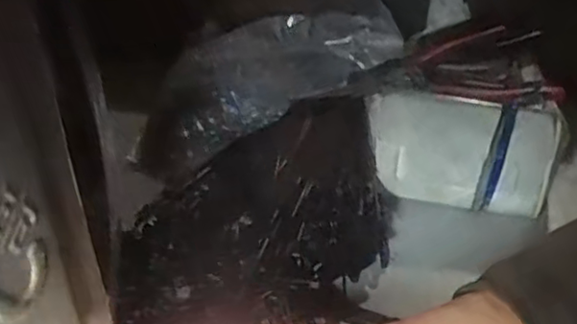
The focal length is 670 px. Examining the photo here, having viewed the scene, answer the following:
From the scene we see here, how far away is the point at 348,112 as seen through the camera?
0.467 meters

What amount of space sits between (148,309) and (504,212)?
240mm

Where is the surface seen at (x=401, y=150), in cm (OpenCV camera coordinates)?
(7.7, -0.8, 45.1)

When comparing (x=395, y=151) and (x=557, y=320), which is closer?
(x=557, y=320)

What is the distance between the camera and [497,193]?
1.447ft

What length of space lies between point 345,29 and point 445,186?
0.153 meters

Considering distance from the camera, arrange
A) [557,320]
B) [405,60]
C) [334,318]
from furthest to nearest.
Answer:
[405,60] > [334,318] > [557,320]

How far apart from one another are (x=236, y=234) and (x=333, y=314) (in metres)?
0.078

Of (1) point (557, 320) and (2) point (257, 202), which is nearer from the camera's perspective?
(1) point (557, 320)

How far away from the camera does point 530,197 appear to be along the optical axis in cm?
43.7

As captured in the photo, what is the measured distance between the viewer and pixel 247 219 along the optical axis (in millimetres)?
416

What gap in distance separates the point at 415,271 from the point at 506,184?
0.088 metres

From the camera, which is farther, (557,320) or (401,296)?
(401,296)

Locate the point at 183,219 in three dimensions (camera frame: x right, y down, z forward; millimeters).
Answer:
(-66, 36, 422)

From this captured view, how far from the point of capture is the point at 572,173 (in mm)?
480

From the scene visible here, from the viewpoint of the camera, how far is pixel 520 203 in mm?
439

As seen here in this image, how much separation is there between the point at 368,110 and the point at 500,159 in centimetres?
9.3

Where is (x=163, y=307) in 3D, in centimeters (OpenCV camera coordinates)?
(-7.1, 8.3, 38.2)

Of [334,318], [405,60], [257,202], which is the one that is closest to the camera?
[334,318]

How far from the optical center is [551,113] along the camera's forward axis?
1.387 feet

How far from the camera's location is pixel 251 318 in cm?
38.0

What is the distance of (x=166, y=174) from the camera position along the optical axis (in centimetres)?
49.4

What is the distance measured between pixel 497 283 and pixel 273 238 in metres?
0.146
